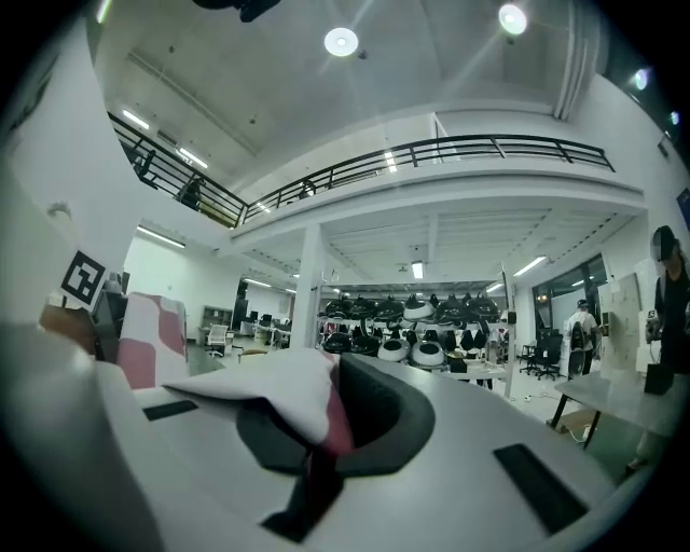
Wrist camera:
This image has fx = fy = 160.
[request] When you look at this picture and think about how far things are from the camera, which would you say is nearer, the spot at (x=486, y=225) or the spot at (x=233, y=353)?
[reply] The spot at (x=486, y=225)
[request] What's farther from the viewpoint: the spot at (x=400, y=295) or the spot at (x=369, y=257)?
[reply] The spot at (x=369, y=257)
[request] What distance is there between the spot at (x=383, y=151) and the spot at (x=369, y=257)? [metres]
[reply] Approx. 2.15 meters
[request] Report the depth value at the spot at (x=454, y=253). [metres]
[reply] Approx. 3.05 meters
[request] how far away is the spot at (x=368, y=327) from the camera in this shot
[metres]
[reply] Approx. 1.51 meters
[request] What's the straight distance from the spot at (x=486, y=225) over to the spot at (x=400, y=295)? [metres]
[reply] Approx. 1.78 meters
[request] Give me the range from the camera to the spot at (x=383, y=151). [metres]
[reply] Approx. 2.16 meters
